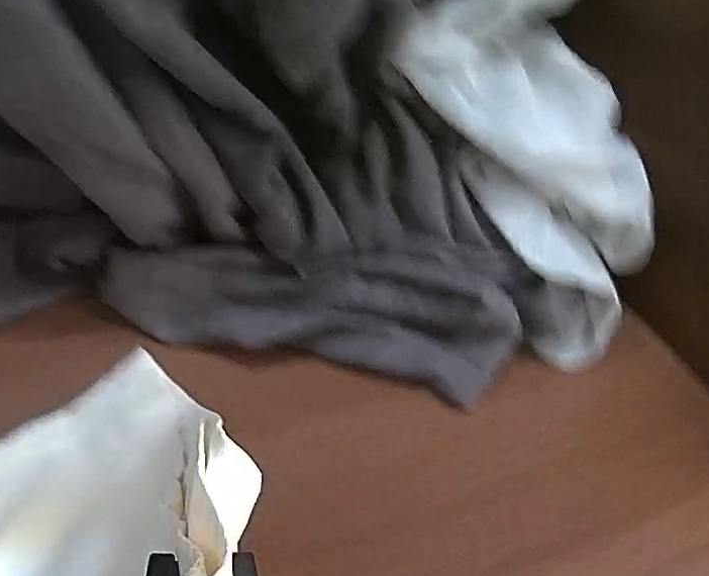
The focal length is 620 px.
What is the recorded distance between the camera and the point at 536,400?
0.31 m

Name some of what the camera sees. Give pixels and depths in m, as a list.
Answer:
- wooden tabletop (542,566): 0.228 m

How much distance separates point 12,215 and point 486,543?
326 mm

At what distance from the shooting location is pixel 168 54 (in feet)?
0.80

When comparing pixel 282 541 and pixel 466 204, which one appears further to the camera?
pixel 466 204

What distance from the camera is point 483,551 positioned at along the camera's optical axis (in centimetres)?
23.4

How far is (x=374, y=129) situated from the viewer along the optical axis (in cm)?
32.1

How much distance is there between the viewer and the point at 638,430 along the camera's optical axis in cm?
29.3

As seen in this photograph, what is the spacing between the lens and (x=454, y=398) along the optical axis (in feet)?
0.98

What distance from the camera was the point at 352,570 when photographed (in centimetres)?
22.4

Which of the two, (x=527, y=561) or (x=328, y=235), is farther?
(x=328, y=235)

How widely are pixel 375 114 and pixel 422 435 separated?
0.531 ft

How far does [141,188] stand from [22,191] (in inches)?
3.57

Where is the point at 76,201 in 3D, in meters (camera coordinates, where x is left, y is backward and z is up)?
(0.164, -0.346, 0.056)

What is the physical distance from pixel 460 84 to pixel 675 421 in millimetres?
204

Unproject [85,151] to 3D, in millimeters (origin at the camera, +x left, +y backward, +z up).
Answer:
(120, -265, 67)

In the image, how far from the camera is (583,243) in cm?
32.4
